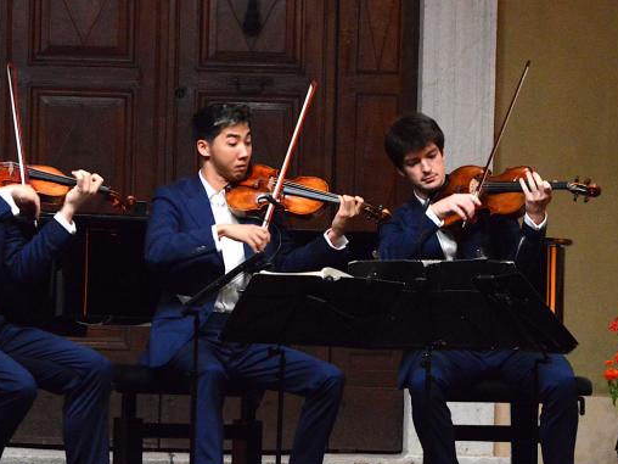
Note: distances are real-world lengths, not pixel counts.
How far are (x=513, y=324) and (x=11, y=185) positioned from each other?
169 centimetres

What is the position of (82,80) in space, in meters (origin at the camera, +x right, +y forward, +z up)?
(-1.03, 14.76, 0.69)

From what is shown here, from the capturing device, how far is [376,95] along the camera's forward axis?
1480 centimetres

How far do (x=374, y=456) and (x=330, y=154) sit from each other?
1.38 metres

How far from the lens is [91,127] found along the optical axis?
1475 centimetres

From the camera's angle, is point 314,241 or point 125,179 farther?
point 125,179

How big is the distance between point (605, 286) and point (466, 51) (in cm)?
125

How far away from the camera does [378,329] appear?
9610mm

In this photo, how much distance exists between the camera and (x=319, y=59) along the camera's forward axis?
14.8 metres

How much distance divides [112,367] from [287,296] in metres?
1.10

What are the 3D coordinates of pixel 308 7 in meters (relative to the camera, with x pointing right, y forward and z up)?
(0.00, 14.77, 1.02)

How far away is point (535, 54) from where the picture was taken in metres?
14.6

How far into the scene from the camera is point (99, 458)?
10079 millimetres

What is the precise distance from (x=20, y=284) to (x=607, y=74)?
485 centimetres

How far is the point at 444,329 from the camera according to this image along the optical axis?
9626mm

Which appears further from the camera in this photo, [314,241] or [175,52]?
[175,52]

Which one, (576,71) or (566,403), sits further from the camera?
(576,71)

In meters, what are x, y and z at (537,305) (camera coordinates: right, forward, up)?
(0.65, 9.27, -0.21)

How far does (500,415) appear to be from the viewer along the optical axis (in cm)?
1453

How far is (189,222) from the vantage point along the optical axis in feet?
35.3

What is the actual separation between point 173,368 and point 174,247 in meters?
0.39
